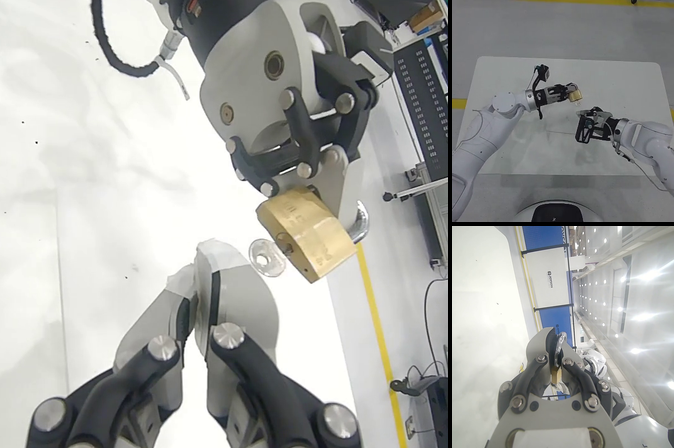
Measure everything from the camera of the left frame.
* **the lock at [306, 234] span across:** 4.7cm
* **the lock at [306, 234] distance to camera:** 14.5cm
